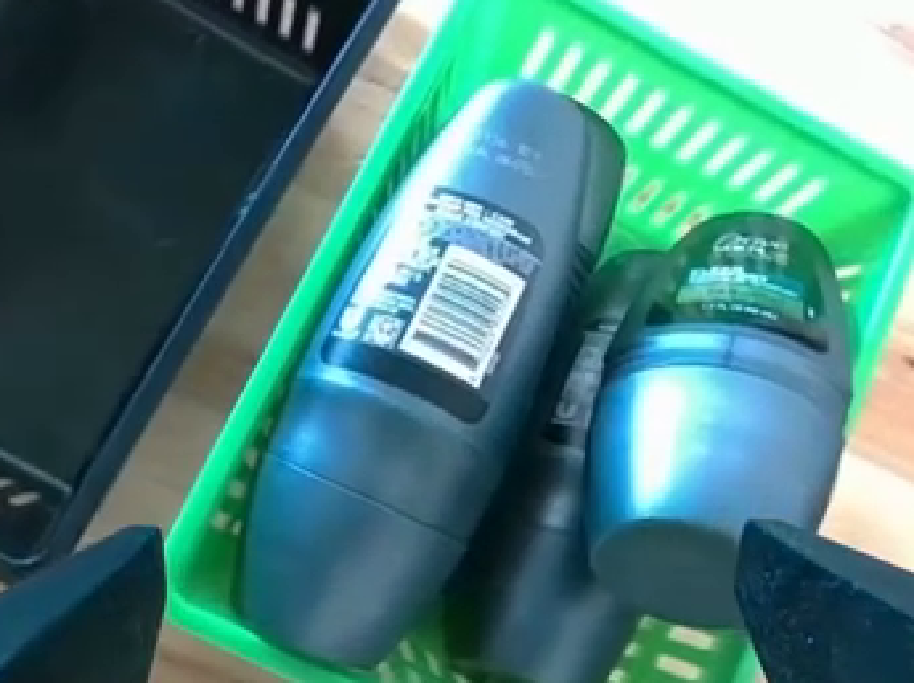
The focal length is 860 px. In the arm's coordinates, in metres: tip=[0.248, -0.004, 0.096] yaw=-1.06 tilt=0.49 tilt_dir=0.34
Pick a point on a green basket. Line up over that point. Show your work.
Green basket: at (870, 205)
Where the gripper would land: (428, 564)
Offset right in the image ~ 0.104 m
Offset up in the image ~ 0.081 m
Image right, in the arm's axes = (cos(yaw), sin(yaw)) = (cos(-1.06), sin(-1.06)) = (0.489, -0.872)
Image up, in the arm's axes = (-sin(yaw), cos(yaw)) = (0.872, 0.489)
Move = offset right * image right + offset up * image up = 0.104 * (0.489, -0.872) + 0.081 * (0.872, 0.489) = (0.121, -0.051) m
Goal = tip + move = (0.248, -0.004) + (0.121, -0.051) = (0.369, -0.055) m
Distance to move = sqrt(0.121**2 + (-0.051)**2) = 0.131 m
Lined up already (within 0.02 m)? 0.131 >= 0.02, so no
